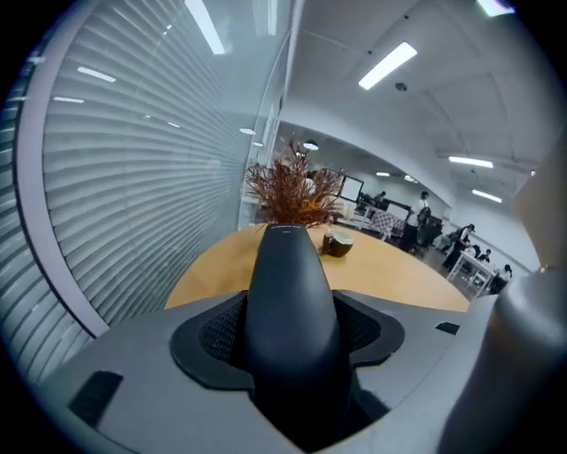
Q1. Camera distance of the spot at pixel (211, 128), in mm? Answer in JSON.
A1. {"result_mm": 380}

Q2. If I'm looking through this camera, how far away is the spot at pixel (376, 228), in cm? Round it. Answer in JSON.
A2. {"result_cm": 277}

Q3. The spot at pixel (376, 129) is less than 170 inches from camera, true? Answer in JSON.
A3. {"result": true}

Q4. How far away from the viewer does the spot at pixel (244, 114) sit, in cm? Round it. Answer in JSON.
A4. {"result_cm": 61}

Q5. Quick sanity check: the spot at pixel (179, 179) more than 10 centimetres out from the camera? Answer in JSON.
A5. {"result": true}

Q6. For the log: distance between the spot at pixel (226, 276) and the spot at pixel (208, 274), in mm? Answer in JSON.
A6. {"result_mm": 35}

